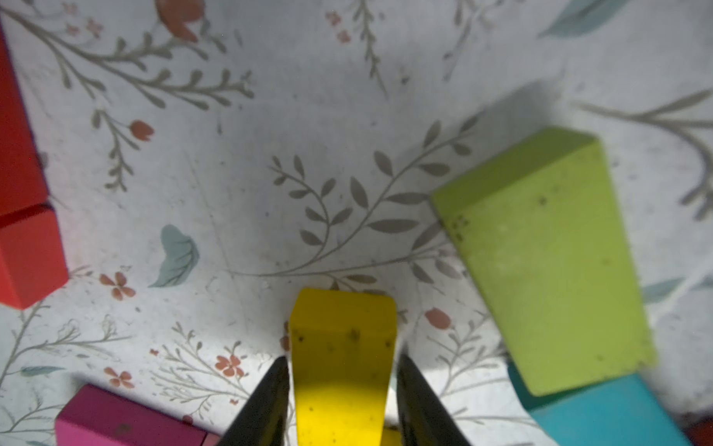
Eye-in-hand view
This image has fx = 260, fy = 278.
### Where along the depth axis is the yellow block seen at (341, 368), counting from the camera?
about 7.6 cm

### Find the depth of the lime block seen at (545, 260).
about 5.7 cm

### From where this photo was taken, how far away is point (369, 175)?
about 6.7 cm

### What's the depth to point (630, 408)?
about 7.4 cm

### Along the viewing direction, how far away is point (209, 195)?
about 7.2 cm

